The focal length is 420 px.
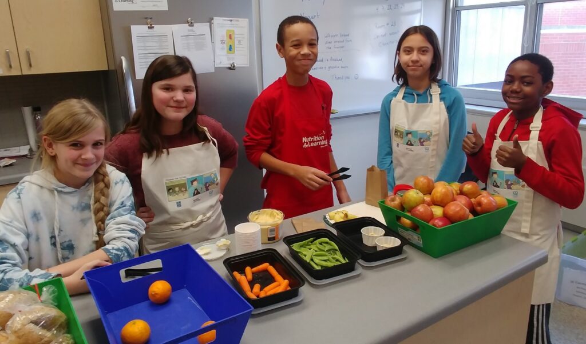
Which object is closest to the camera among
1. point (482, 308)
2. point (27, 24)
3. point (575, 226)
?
point (482, 308)

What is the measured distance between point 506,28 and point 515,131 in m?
2.38

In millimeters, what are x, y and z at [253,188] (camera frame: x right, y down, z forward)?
(-238, 98, 2500)

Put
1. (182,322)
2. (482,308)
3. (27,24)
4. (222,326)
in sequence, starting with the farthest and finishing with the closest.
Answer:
1. (27,24)
2. (482,308)
3. (182,322)
4. (222,326)

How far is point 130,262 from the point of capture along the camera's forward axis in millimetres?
997

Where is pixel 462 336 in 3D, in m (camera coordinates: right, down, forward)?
(0.44, 0.43, 1.09)

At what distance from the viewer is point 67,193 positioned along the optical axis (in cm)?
124

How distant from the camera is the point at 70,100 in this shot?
4.17 feet

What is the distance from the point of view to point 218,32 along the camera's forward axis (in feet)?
7.20

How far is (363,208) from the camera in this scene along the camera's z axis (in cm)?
156

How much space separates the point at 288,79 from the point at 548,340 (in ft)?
4.90

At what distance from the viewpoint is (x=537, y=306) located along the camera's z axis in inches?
63.5

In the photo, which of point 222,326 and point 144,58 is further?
point 144,58

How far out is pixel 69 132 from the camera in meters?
1.19

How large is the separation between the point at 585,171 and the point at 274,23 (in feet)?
7.62

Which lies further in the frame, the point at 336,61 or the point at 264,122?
the point at 336,61

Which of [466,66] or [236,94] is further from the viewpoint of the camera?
[466,66]

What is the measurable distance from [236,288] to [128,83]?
1.37 m

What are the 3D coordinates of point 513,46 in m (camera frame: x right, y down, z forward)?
(1.86, -1.07, 3.53)

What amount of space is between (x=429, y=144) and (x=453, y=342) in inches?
38.3

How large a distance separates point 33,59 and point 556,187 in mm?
2316

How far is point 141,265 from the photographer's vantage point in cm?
102

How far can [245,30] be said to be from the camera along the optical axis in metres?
2.29
